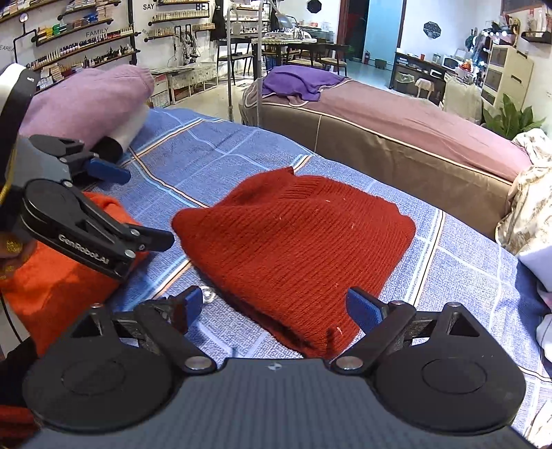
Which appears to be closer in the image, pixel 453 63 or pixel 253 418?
pixel 253 418

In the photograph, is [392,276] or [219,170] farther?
[219,170]

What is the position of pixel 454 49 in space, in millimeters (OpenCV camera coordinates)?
(2913, -2936, 2694)

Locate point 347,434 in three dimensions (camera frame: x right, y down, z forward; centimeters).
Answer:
(1.3, 3.8, 3.5)

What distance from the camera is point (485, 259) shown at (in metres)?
0.372

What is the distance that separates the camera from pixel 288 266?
30.0 cm

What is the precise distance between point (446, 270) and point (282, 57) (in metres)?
3.200

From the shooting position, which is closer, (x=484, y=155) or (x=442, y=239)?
(x=442, y=239)

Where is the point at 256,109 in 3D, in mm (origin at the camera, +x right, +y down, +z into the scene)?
(-91, -496, 1004)

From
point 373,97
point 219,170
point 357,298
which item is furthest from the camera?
point 373,97

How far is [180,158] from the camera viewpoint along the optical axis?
0.535 meters

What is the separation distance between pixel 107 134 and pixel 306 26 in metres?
4.654

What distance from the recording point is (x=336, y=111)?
2.931 feet

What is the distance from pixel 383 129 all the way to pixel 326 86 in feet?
1.390

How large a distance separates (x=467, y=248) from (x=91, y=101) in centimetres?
76.9

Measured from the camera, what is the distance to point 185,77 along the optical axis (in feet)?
8.404

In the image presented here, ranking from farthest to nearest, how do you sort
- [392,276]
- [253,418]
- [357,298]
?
[392,276], [357,298], [253,418]

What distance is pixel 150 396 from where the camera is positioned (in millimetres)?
41

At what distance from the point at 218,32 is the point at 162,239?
3.777 m

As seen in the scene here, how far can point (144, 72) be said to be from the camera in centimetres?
42.1

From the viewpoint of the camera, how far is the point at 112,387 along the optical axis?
41mm

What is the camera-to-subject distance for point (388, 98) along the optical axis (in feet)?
3.465

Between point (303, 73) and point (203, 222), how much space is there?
1048 millimetres
